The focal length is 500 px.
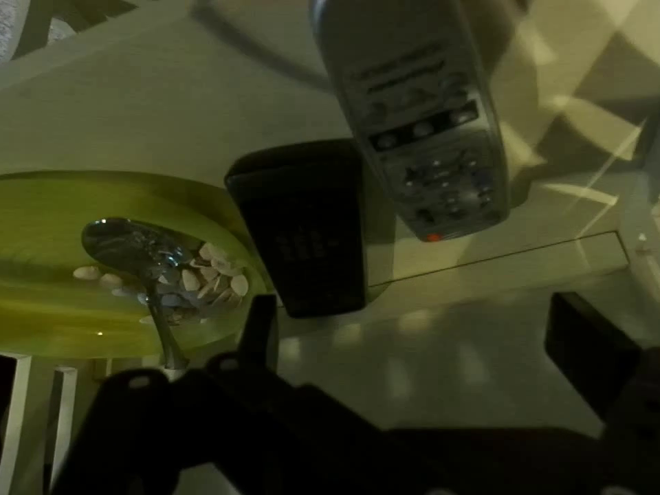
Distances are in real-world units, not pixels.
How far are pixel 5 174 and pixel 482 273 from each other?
0.257 metres

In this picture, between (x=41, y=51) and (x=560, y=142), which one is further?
(x=560, y=142)

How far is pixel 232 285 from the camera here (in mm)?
277

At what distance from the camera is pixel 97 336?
0.331 m

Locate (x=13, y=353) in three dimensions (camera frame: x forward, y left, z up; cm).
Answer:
(30.8, 19.6, -6.5)

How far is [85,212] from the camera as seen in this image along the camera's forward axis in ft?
0.654

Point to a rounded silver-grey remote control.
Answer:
[427, 124]

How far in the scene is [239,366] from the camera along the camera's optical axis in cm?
11.4

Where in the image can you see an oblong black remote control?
(303, 234)

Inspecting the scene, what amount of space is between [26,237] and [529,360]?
0.890ft

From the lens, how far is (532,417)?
0.286 m

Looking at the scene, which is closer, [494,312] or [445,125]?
[445,125]

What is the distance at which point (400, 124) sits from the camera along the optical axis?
5.71 inches

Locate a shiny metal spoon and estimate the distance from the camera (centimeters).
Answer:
(114,241), 22.4 centimeters

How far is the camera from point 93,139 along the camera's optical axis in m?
0.181

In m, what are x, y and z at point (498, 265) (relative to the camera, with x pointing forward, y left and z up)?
(0.316, -0.105, -0.011)

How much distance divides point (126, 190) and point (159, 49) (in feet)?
0.230

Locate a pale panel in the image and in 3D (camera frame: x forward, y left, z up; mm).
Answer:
(468, 358), at (308, -84, -68)

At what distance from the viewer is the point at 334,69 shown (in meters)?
0.132

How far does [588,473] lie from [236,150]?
15.9 centimetres

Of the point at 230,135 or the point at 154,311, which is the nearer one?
the point at 230,135
